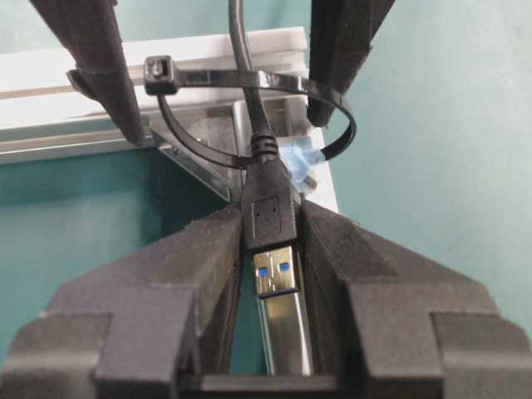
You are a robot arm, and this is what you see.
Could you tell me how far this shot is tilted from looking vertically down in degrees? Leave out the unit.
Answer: 20
